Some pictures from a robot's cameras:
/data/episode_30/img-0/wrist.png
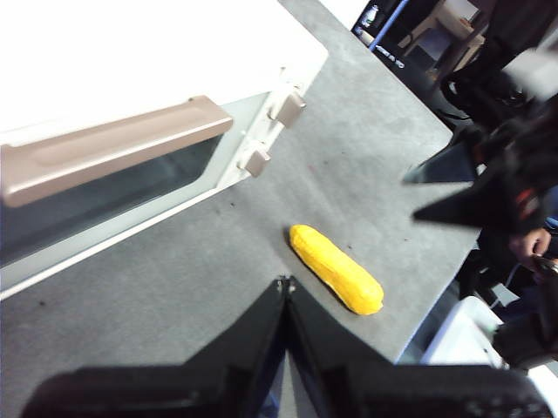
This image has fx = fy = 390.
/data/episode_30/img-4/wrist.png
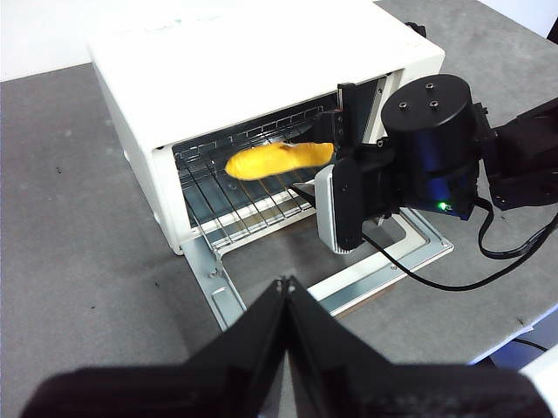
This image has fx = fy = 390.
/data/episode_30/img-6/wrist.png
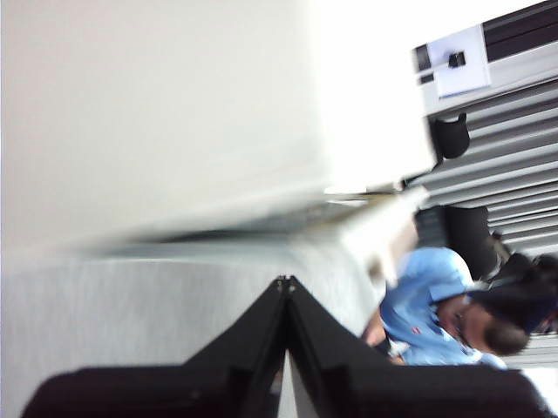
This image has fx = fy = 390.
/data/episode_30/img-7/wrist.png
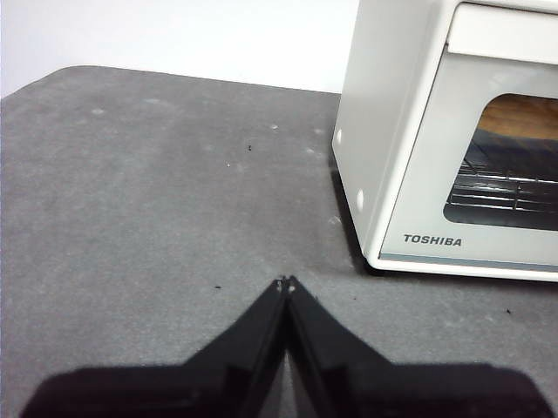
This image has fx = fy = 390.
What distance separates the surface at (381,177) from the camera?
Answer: Maybe 26.0 centimeters.
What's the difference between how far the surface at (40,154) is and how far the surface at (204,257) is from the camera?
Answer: The gap is 10.8 centimeters.
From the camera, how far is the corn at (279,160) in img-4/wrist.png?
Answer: Close to 45.4 centimeters.
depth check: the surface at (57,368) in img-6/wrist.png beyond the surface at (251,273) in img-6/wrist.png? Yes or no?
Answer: No
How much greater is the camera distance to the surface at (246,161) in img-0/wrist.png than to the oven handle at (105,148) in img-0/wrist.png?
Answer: The surface at (246,161) in img-0/wrist.png is farther by 21.6 centimeters.
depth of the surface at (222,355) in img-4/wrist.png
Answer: 8.2 centimeters, roughly.
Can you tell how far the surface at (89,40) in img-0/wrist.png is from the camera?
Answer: Roughly 23.7 centimeters from the viewpoint.
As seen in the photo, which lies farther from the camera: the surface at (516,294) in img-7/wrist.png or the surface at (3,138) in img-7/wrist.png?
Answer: The more distant is the surface at (3,138) in img-7/wrist.png.
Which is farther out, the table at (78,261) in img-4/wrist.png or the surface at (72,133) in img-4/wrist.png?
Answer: The surface at (72,133) in img-4/wrist.png is more distant.
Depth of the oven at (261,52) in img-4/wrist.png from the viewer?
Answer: Maybe 42.7 centimeters.
